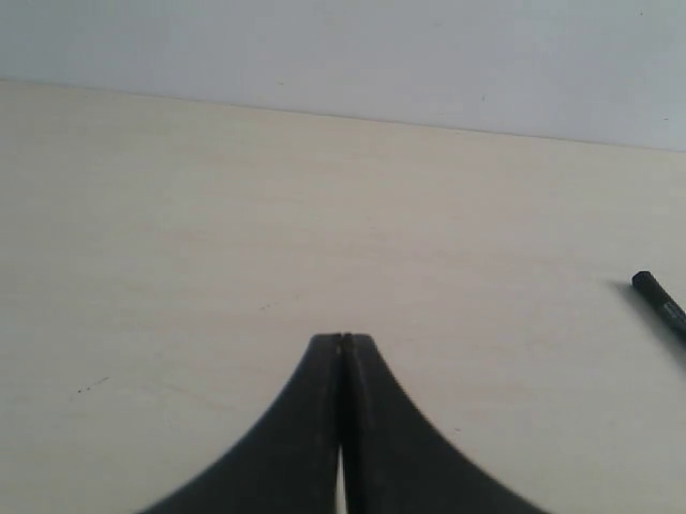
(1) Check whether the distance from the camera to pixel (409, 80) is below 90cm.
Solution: yes
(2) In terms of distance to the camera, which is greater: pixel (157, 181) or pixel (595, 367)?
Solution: pixel (157, 181)
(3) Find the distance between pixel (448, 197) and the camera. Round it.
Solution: roughly 52cm
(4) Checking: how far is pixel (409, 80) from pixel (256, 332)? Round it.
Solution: roughly 39cm
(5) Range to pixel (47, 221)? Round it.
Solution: roughly 43cm
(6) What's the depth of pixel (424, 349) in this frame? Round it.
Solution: roughly 36cm
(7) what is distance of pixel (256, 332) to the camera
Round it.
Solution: roughly 35cm
